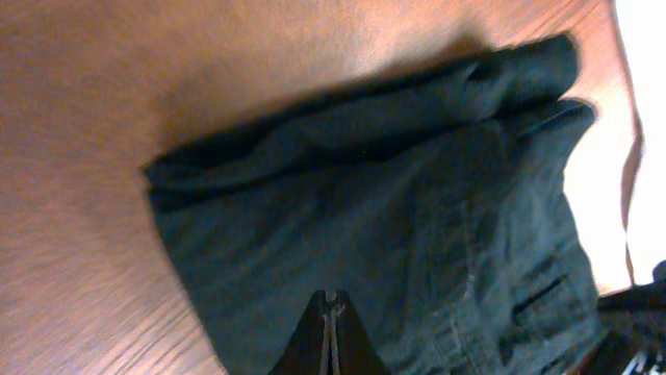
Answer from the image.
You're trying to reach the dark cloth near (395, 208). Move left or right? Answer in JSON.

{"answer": "right"}

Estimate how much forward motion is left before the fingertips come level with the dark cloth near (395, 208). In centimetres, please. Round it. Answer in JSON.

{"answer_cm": 12}

